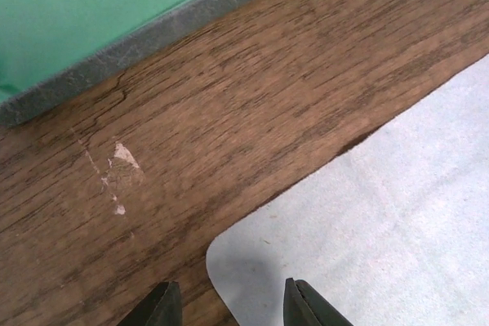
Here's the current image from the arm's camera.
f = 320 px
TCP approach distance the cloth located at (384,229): 0.8 in
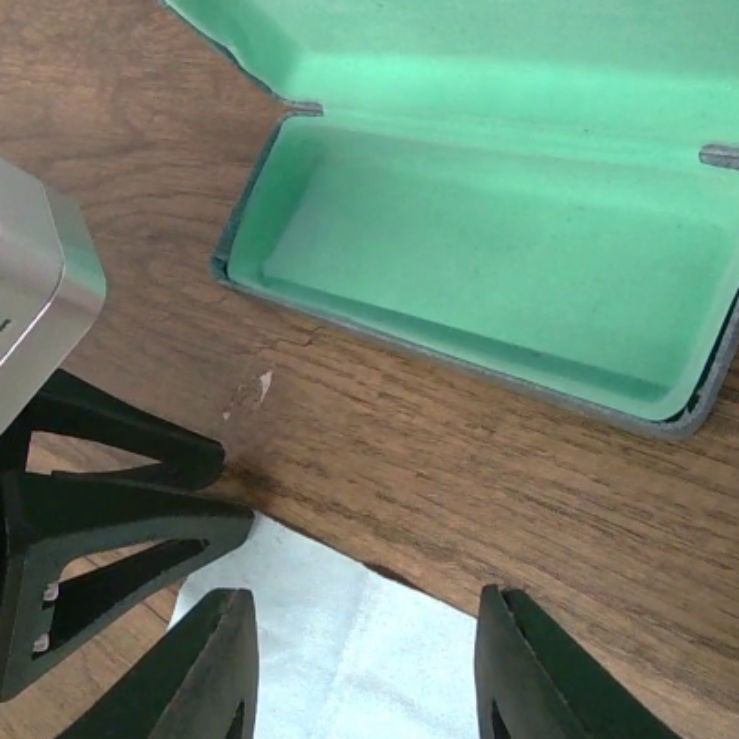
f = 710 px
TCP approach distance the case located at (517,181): 5.7 in
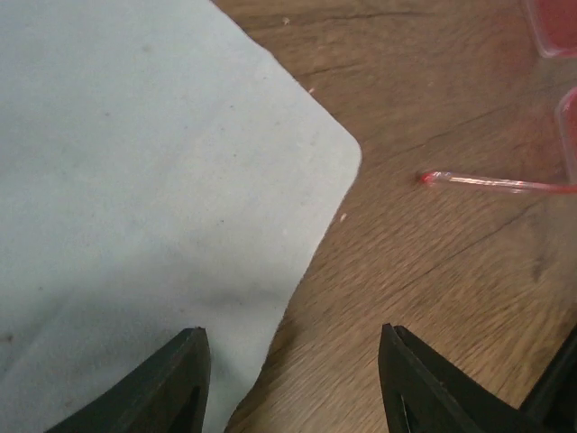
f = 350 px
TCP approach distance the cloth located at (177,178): 1.0 in
